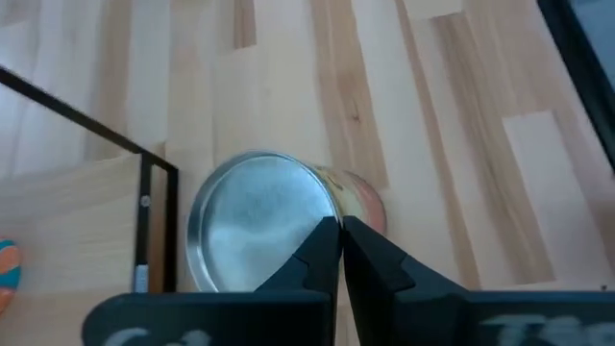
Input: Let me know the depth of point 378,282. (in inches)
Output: Around 2.7 in.
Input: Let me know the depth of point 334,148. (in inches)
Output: Around 9.4 in.
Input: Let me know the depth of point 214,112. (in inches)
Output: Around 10.6 in.
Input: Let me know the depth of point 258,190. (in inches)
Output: Around 5.0 in.
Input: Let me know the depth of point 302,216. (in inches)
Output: Around 4.7 in.
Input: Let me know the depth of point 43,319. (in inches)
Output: Around 7.8 in.
